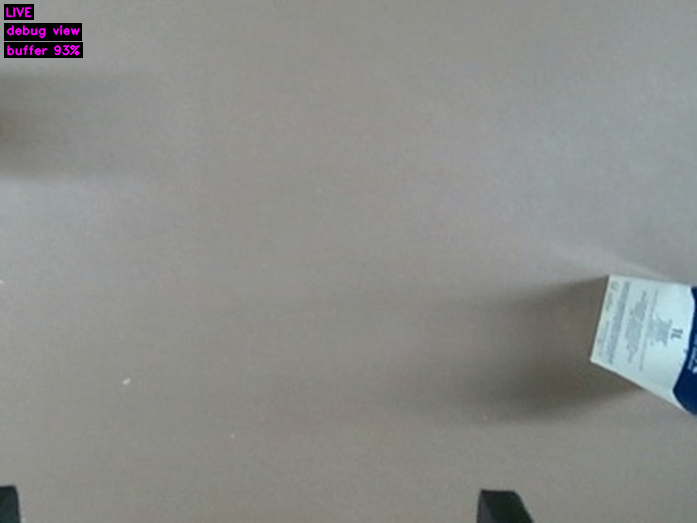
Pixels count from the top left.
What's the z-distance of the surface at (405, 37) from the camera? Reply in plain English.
In this image, the depth of the surface at (405, 37) is roughly 591 mm.
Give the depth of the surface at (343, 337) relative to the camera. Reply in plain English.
The distance from the camera to the surface at (343, 337) is 600 mm.
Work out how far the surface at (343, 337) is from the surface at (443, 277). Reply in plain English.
Straight-line distance, the surface at (343, 337) to the surface at (443, 277): 90 mm.
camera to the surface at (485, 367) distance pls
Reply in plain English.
Measured from the camera, the surface at (485, 367) is 617 mm away.
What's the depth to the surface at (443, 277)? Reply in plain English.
The surface at (443, 277) lies at roughly 608 mm from the camera.
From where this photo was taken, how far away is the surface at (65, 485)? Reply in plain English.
Judging by eye, the surface at (65, 485) is 577 mm from the camera.
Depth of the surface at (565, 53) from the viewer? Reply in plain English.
The camera sees the surface at (565, 53) at a depth of 610 mm.
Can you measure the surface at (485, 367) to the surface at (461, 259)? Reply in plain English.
A string stretched from the surface at (485, 367) to the surface at (461, 259) would measure 87 mm.
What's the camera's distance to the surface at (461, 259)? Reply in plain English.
Measured from the camera, the surface at (461, 259) is 609 mm away.
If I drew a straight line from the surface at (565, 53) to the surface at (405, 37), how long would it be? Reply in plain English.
Measured point to point, the surface at (565, 53) and the surface at (405, 37) are 127 mm apart.
